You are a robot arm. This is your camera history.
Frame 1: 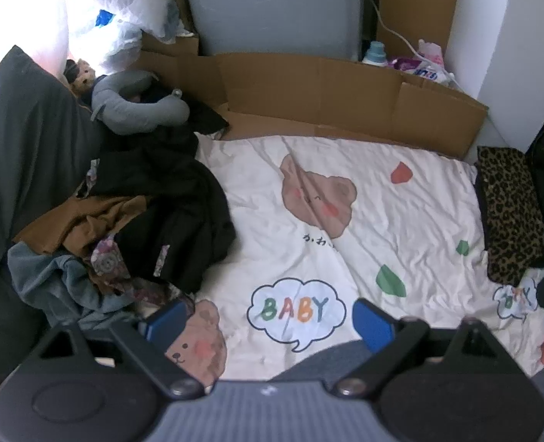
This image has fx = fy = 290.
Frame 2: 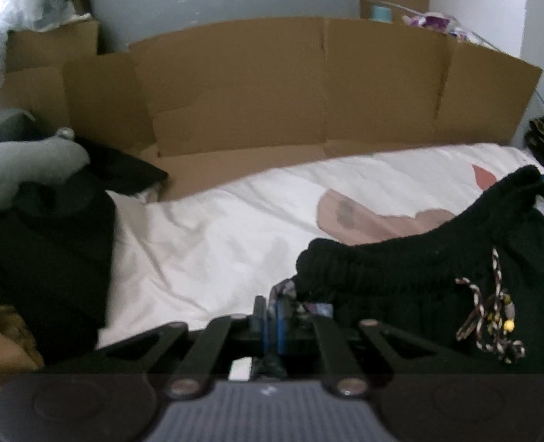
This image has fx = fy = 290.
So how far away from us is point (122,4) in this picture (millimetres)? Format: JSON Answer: {"estimate_mm": 329}
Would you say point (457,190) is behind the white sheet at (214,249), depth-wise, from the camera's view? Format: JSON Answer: {"estimate": true}
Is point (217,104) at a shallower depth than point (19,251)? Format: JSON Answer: {"estimate": false}
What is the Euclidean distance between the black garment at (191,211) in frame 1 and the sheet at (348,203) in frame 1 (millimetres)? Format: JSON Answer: {"estimate_mm": 363}
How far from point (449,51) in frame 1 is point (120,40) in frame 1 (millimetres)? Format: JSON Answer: {"estimate_mm": 1036}
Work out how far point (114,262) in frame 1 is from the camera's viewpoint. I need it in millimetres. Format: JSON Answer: {"estimate_mm": 449}
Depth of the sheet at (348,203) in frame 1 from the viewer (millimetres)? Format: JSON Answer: {"estimate_mm": 677}
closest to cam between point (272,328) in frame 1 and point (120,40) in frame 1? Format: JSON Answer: {"estimate": "point (272,328) in frame 1"}
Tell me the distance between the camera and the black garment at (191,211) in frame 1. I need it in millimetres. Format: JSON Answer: {"estimate_mm": 605}
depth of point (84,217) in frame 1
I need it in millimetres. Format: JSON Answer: {"estimate_mm": 512}
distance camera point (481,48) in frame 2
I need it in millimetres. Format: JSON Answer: {"estimate_mm": 327}
